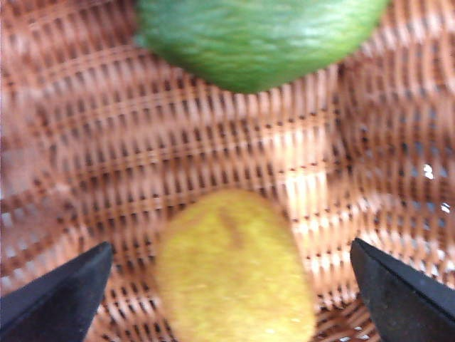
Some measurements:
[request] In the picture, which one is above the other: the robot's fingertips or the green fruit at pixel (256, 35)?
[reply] In the picture, the green fruit at pixel (256, 35) is above the robot's fingertips.
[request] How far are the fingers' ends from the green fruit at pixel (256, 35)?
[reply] The gap is 3.0 in.
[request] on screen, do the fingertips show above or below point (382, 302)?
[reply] The fingertips appear above point (382, 302) in the image.
